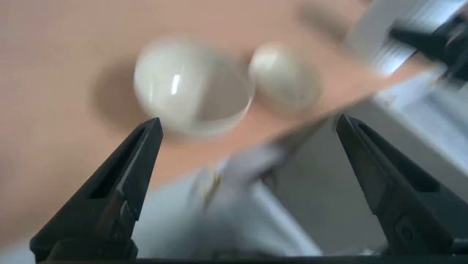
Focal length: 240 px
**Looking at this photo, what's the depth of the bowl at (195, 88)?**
13.2 inches.

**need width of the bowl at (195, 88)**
5.2 inches.

